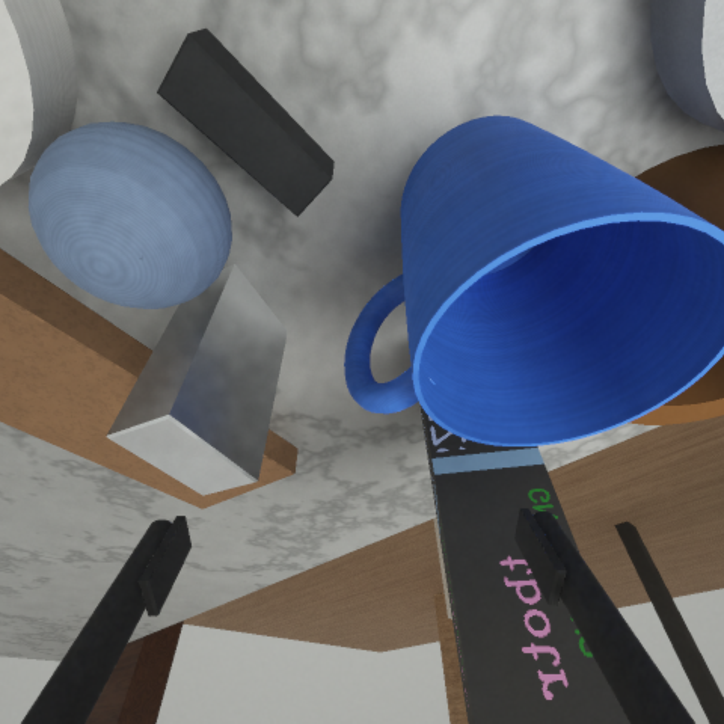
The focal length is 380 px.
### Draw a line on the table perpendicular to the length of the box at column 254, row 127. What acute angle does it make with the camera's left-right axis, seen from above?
44 degrees

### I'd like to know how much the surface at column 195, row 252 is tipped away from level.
52 degrees

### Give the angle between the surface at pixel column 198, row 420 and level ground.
90 degrees

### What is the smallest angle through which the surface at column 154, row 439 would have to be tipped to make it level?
0 degrees

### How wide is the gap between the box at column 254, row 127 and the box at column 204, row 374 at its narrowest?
44mm

